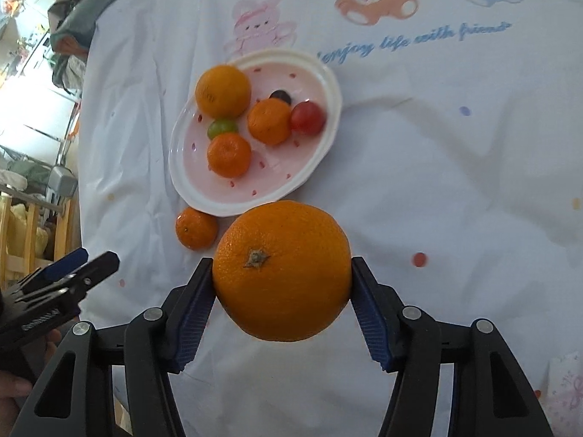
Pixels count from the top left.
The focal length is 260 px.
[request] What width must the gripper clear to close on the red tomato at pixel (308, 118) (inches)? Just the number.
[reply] 1.2
